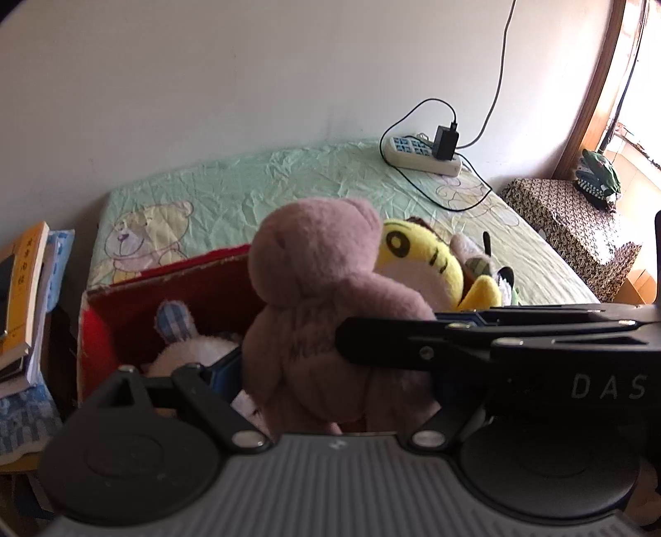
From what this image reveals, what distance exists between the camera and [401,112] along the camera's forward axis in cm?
64.7

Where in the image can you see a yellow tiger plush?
[422, 263]

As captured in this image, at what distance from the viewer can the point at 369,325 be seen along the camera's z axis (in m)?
0.104

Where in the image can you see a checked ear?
(182,334)

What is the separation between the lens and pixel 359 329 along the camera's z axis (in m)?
0.105

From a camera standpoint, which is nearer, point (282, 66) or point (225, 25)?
point (225, 25)

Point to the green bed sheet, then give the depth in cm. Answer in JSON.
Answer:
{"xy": [289, 181], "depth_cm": 52.3}

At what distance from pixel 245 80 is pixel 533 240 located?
615mm

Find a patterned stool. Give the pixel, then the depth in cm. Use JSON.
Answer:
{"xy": [575, 223], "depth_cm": 86.3}

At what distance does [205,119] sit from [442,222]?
46.6cm

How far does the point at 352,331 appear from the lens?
0.106 metres

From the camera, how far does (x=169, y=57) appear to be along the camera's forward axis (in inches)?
14.16

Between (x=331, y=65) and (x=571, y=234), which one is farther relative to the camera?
(x=571, y=234)

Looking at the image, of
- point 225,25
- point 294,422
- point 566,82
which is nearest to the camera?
point 294,422

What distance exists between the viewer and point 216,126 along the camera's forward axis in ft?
1.633

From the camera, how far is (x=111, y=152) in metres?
0.416

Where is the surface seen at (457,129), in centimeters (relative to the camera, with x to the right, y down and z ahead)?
(33.2, -41.5, 76.4)

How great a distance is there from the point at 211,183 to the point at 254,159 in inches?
4.33

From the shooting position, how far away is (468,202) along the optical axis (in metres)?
0.554

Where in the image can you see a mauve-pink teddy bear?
(317, 305)

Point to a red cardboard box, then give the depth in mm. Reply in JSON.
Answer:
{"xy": [136, 305], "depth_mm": 194}

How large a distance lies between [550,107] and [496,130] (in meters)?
0.347

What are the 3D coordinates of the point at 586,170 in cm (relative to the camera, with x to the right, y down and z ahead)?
(114.1, -48.8, 102.9)
